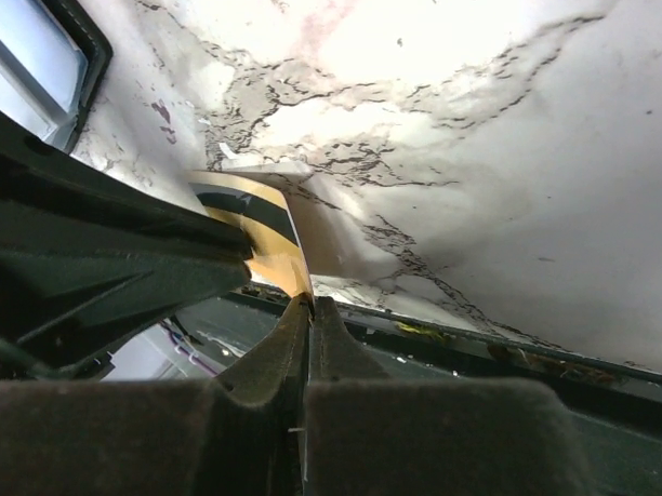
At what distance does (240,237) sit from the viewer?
0.570ft

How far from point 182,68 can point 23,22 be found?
0.269 feet

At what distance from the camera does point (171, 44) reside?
0.13 m

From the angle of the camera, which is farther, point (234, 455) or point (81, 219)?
point (81, 219)

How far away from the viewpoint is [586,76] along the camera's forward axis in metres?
0.07

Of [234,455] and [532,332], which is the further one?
[532,332]

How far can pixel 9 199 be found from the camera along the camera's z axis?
13.7 cm

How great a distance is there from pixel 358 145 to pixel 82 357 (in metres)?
0.13

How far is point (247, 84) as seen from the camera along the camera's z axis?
118 mm

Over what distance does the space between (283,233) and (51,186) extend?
77 millimetres

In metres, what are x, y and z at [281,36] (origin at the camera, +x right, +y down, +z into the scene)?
(-0.011, -0.049, 0.098)

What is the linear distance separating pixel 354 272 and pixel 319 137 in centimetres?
5.5

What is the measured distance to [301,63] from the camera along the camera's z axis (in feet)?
0.33

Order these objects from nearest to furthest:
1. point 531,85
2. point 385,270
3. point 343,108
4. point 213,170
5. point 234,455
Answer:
point 234,455, point 531,85, point 343,108, point 385,270, point 213,170

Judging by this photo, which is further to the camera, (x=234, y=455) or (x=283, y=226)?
(x=283, y=226)

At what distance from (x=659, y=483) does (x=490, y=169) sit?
0.375 ft

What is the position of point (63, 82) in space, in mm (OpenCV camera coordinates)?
(-113, -70, 178)

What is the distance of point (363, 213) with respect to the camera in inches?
4.90

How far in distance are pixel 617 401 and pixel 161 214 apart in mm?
159

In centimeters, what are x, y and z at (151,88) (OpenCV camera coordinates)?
(-6.5, -5.8, 15.2)

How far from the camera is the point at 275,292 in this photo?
0.24 meters

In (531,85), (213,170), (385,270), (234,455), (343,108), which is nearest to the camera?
(234,455)

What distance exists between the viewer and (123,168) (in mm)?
231
